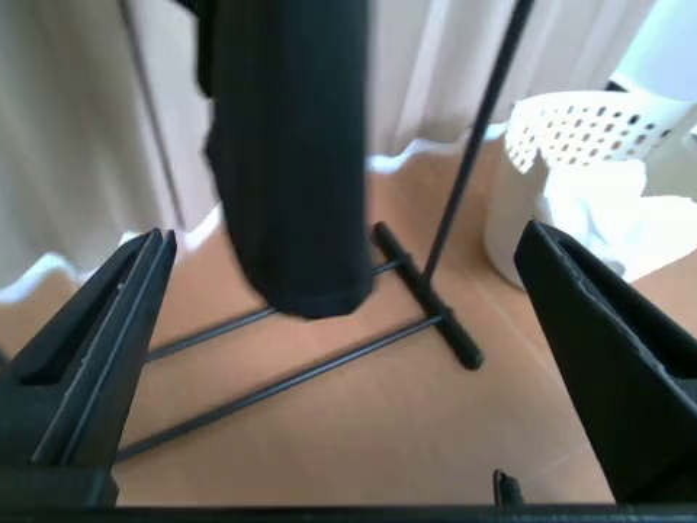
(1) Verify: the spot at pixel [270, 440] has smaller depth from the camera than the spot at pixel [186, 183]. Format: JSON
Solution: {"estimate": true}
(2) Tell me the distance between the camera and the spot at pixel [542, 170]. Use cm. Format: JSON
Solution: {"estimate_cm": 87.0}
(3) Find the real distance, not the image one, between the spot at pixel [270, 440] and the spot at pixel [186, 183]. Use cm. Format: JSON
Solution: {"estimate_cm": 55.1}
